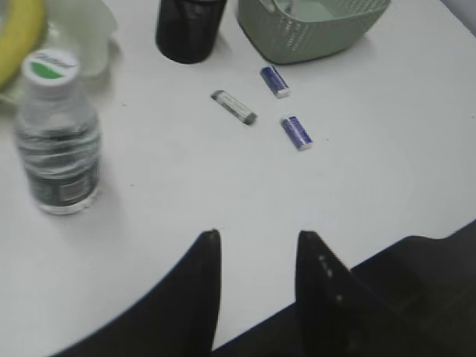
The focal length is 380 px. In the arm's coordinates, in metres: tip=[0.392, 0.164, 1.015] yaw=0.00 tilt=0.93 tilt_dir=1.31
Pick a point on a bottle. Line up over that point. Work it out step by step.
Bottle: at (58, 134)
Spot straight below the gripper: (157, 335)
Gap right in the picture: about -0.092 m
Gap up in the picture: about 0.107 m
Picture right, in the arm's axes = (cos(yaw), sin(yaw)) = (cos(0.00), sin(0.00)) = (1.000, 0.000)
Picture up, in the arm's axes = (-sin(yaw), cos(yaw)) = (0.000, 1.000)
Move = gap right * picture right + gap up * picture up = -0.092 * (1.000, 0.000) + 0.107 * (0.000, 1.000) = (-0.092, 0.107) m
Target = tip + move = (0.392, 0.164) + (-0.092, 0.107) = (0.300, 0.271) m
Length of the move = sqrt((-0.092)^2 + 0.107^2) = 0.141 m
Lined up before moving (within 0.02 m)? 0.141 >= 0.02, so no
